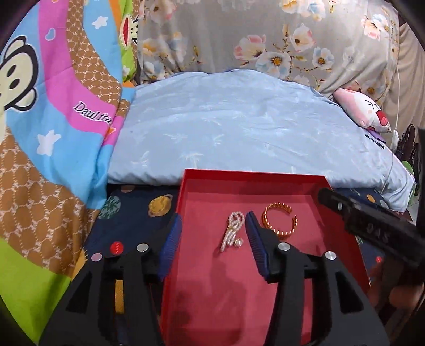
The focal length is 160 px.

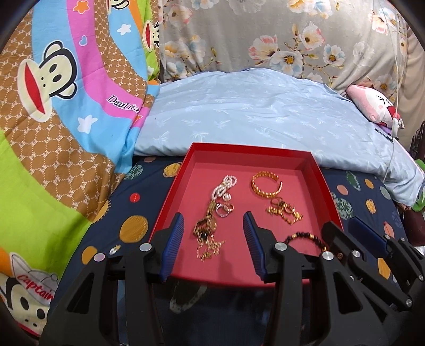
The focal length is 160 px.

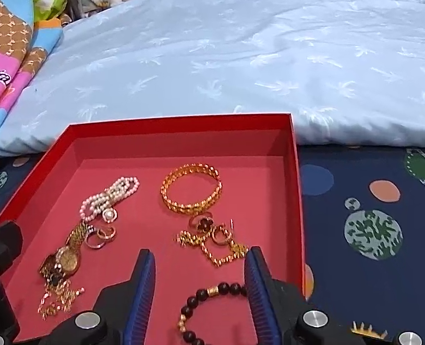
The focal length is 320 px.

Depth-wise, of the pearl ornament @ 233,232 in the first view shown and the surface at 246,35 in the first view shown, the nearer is the pearl ornament @ 233,232 in the first view shown.
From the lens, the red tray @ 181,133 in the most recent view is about 31.9 cm away.
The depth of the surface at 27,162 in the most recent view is 38.5 cm.
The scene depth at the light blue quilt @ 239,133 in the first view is 35.0 cm.
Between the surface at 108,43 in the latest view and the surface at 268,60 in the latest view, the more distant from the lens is the surface at 108,43 in the latest view.
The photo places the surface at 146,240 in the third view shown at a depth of 25.9 cm.
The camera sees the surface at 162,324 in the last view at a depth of 19.8 cm.
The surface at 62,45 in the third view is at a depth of 66.1 cm.
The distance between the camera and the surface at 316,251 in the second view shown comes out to 18.0 cm.
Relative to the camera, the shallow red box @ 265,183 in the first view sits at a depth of 24.8 cm.
